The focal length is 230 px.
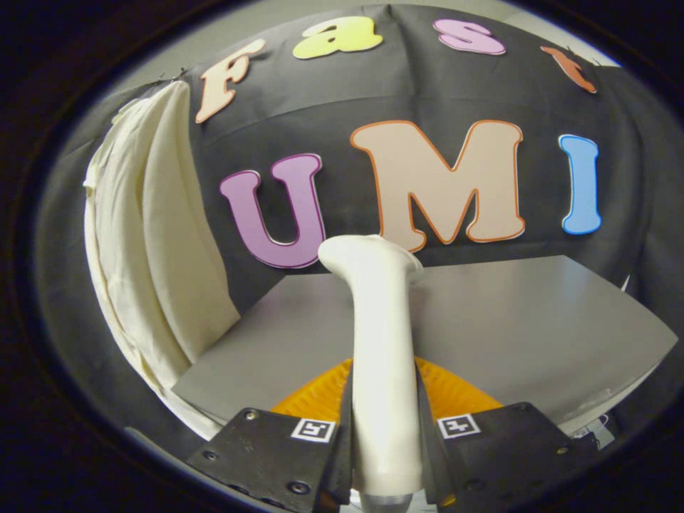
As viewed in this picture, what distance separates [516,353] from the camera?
138 mm

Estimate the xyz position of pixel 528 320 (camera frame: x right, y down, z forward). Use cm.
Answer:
(18.4, 7.5, 17.1)

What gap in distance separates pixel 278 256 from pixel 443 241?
379 millimetres

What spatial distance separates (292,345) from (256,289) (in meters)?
0.437

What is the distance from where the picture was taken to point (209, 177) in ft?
1.699

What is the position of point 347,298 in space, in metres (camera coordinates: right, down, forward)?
(0.006, 0.064, 0.306)

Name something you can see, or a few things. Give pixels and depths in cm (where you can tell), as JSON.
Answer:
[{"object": "orange ribbed plate", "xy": [453, 395], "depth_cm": 8.1}, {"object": "white garment steamer", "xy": [382, 335]}, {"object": "cream garment", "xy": [154, 242]}]

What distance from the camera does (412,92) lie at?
0.346 m

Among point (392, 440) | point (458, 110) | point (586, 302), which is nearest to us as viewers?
point (392, 440)

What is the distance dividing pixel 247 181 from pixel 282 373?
0.479m

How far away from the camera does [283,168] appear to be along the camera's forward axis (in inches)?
18.32

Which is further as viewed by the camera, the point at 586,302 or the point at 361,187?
the point at 361,187

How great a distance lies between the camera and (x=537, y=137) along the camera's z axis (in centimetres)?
30.2

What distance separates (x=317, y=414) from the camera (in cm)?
7.9

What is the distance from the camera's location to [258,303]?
0.336 meters

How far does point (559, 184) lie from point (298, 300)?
0.597m

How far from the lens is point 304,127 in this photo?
1.388 ft

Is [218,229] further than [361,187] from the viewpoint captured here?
Yes
